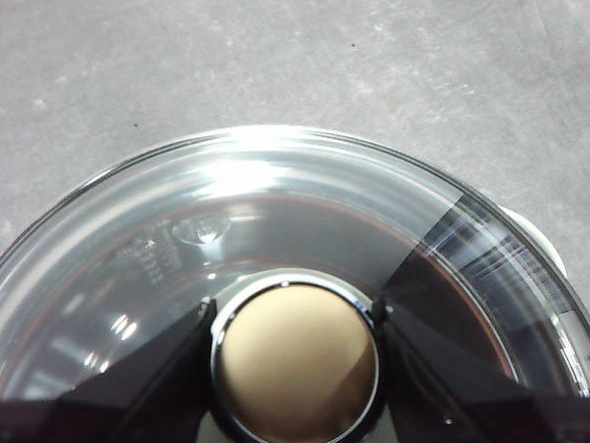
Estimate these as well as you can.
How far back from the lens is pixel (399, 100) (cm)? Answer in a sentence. The camera is 42.3 centimeters from pixel (399, 100).
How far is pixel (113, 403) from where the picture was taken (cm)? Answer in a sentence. It's about 7.6 centimeters away.
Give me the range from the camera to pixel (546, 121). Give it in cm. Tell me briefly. Somewhere near 41.7 centimeters.
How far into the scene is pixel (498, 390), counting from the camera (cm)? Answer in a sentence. That's 8.0 centimeters.
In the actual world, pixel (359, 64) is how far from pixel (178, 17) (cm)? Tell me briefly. About 19.1 centimeters, straight-line.
